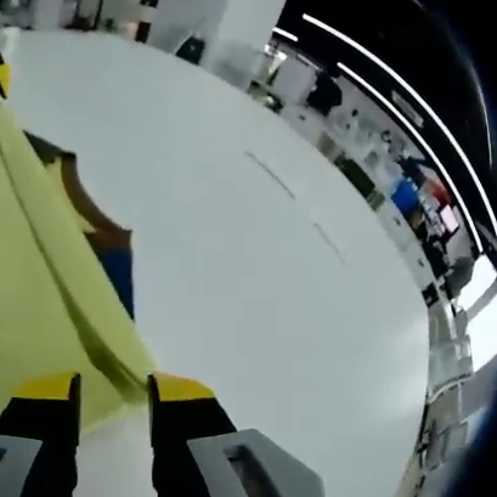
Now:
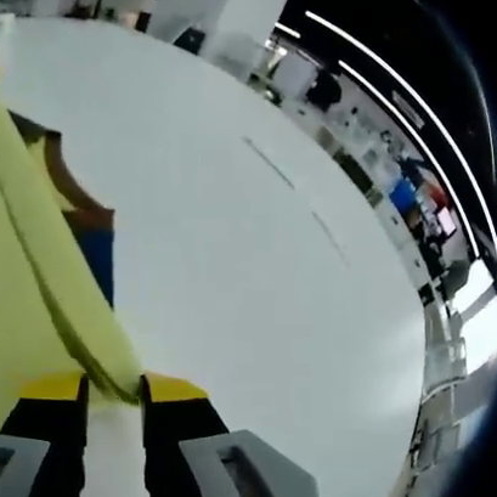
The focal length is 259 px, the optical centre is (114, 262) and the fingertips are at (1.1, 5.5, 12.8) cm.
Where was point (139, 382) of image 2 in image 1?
[147, 382]
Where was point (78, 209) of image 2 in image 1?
[98, 230]
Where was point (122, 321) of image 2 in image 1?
[141, 332]
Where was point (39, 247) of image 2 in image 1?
[61, 262]
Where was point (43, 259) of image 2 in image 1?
[65, 273]
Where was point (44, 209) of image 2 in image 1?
[64, 227]
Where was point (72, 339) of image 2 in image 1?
[96, 350]
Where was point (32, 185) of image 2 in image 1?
[50, 204]
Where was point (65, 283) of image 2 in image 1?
[87, 297]
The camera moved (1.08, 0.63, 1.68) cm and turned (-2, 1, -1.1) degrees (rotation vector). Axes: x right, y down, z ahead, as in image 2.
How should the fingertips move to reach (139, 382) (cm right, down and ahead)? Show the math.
Match in image 1: (147, 382)
Lens distortion: too large to triangulate
Depth ≈ 12.2 cm
Right of the camera ≈ 1.3 cm
Down from the camera ≈ 6.1 cm
From the fingertips = (right, down, depth) - fingertips = (1.3, 6.1, 12.2) - (1.1, 5.5, 12.8) = (0.2, 0.6, -0.6) cm
Between the fingers? yes
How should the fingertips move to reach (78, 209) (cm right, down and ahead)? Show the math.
Match in image 1: (98, 230)
Lens distortion: small
Corrected for the turn = (98, 230) rotated by (2, -1, 1.1) degrees = (94, 220)
Disparity in x = 94 - 78 = 16 px
Pixels from centre = 94 - 114 = -20 px
Depth = (focal length · move right - pixels from centre · move ahead) / disparity = (259 · 1.08 - (-20) · 1.68) / 16 = (279.72 - (-33.6)) / 16 = 313.32 / 16 = 19.6 cm
Right of the camera = (x - centre x) · depth / focal length = (78 - 114) · 19.6 / 259 = -2.7 cm
Down from the camera = (y - centre y) · depth / focal length = (209 - 262) · 19.6 / 259 = -4.0 cm
From the fingertips = (right, down, depth) - fingertips = (-2.7, -4.0, 19.6) - (1.1, 5.5, 12.8) = (-3.8, -9.5, 6.8) cm
Between the fingers? no
